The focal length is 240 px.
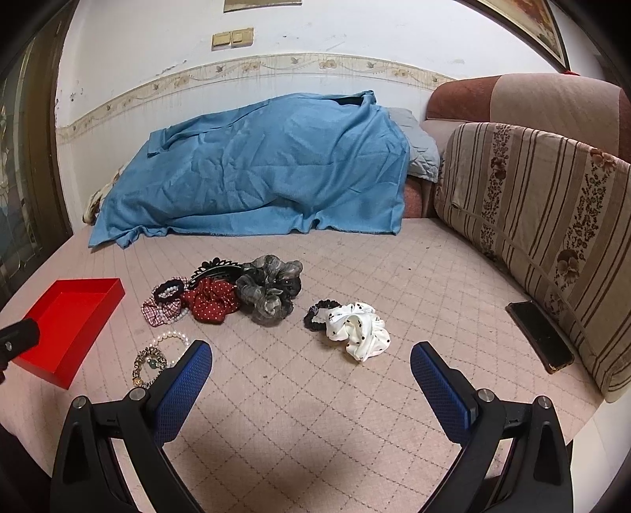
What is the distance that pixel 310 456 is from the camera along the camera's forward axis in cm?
17.1

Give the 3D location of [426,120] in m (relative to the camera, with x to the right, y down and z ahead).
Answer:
(0.472, -0.621, 0.769)

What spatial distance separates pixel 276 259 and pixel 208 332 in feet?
0.48

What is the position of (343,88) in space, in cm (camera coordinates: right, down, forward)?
(12.5, -71.9, 74.1)

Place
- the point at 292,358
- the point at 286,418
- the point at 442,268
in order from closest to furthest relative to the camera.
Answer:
the point at 286,418 → the point at 292,358 → the point at 442,268

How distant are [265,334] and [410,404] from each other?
20.0 centimetres

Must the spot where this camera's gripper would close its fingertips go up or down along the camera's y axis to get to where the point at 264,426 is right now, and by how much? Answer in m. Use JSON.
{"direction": "down", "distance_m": 0.112}

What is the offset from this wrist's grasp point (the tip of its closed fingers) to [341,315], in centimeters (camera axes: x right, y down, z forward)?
(3.3, 1.3, 14.3)

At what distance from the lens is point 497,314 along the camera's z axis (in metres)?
0.32

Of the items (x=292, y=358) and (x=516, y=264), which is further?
(x=516, y=264)

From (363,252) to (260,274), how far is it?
0.24 m

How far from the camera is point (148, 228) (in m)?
0.62

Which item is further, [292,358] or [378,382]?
[292,358]

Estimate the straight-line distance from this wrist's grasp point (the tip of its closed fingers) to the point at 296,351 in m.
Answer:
0.17

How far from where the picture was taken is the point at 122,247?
530mm

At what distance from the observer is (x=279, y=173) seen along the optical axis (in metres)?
0.58

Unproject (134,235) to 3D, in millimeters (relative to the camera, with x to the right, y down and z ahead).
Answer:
(-517, -107, 564)

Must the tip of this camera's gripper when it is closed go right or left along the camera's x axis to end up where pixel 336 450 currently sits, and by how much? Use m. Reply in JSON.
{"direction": "right", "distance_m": 0.022}

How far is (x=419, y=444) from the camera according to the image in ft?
0.56

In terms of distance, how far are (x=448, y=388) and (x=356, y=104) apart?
2.975 feet

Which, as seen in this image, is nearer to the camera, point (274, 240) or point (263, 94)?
point (274, 240)

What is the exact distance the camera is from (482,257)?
1.589 ft

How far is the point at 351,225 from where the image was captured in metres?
0.61

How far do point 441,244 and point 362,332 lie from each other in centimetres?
40.8

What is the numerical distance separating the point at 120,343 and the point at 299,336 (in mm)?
274

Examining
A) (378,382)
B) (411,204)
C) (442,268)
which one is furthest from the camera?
(411,204)

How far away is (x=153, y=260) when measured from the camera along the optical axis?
47.5cm
